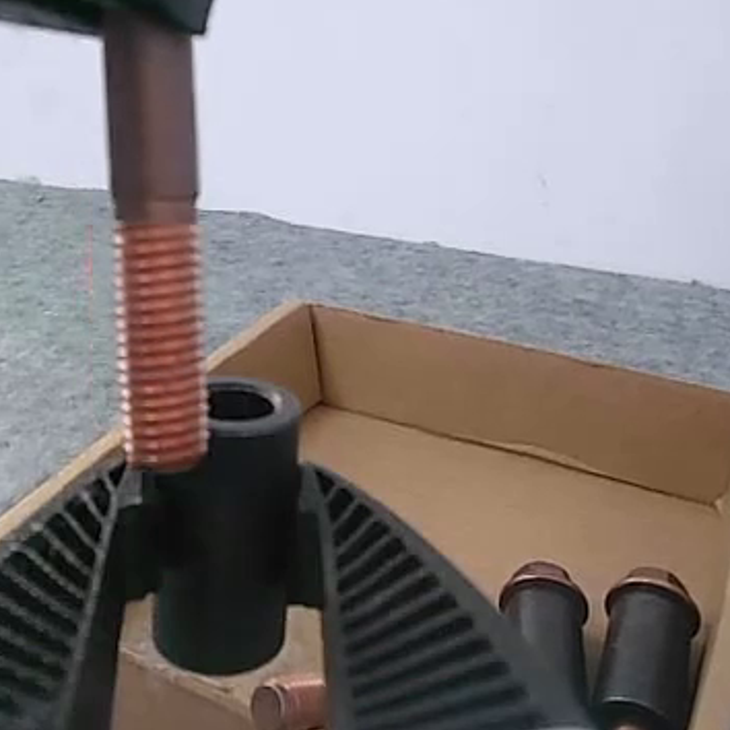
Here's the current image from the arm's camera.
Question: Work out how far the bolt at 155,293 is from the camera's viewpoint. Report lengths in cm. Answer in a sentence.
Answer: From the viewpoint of this photo, the bolt at 155,293 is 9.6 cm away.

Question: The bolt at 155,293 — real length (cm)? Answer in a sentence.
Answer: The maximum extent of the bolt at 155,293 is roughly 4.7 cm.

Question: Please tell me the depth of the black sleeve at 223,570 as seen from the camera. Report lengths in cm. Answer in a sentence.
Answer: Looking through the camera, the black sleeve at 223,570 is about 10.9 cm away.

